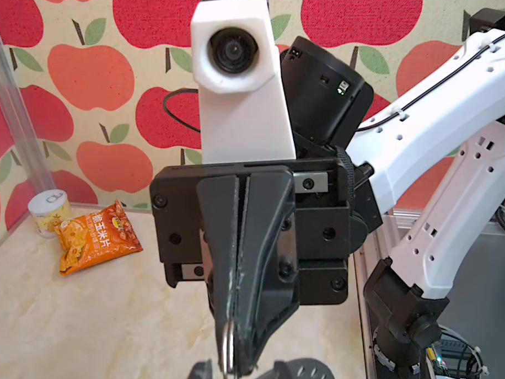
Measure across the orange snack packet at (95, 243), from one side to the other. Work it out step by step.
Physical size ≈ 9.7 cm
Edges: (86, 215), (102, 262)
Size in pixels = sqrt((102 - 86)^2 + (262 - 215)^2) = 50 px
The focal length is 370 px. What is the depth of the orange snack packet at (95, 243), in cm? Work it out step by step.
Depth = focal length * physical size / size in pixels = 370 * 9.7 / 50 = 71.8 cm
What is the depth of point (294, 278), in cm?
17.5
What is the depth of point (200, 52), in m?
0.149
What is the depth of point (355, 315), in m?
0.584
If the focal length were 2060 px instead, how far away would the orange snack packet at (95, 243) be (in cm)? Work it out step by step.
Depth = focal length * physical size / size in pixels = 2060 * 9.7 / 50 = 399.6 cm
